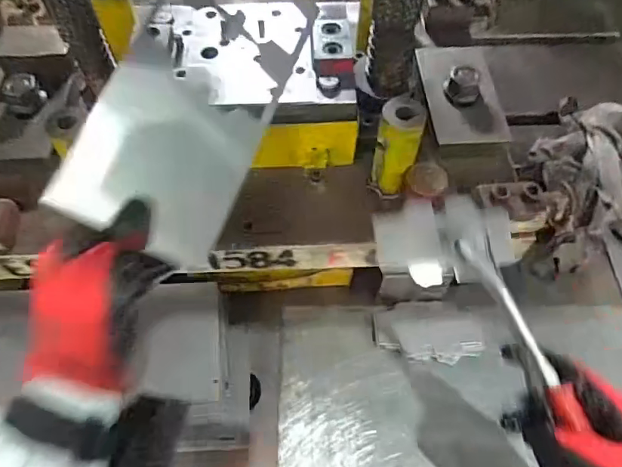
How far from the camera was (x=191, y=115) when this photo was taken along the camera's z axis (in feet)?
1.215

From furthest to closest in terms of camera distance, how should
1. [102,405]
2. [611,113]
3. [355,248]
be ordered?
[611,113] > [355,248] > [102,405]

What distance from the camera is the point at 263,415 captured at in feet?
1.716

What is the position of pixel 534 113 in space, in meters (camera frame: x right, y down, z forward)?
(0.361, -0.193, 0.792)

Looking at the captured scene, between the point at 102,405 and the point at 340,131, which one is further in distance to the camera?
the point at 340,131

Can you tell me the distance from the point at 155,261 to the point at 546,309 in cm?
46.6

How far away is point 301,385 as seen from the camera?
53.9 centimetres

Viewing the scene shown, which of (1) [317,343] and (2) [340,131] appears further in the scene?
(1) [317,343]

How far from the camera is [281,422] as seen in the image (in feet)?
1.699

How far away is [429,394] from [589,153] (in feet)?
1.281

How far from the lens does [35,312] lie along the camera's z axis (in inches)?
11.47

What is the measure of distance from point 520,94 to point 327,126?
0.465 metres

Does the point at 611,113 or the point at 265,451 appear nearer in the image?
the point at 265,451

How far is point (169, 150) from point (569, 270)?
0.501 meters

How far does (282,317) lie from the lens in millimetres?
578

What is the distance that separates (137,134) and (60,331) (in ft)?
0.460

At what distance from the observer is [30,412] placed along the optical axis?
270mm

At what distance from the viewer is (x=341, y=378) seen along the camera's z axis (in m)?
0.541

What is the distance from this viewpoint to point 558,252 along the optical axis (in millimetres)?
607

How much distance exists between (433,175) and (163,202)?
0.828 ft

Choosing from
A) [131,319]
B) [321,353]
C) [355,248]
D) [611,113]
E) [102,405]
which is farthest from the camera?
[611,113]

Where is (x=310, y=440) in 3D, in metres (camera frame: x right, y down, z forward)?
(0.000, 0.214, 0.509)

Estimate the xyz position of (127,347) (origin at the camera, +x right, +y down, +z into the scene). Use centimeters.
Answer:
(-12.5, 7.7, 33.4)
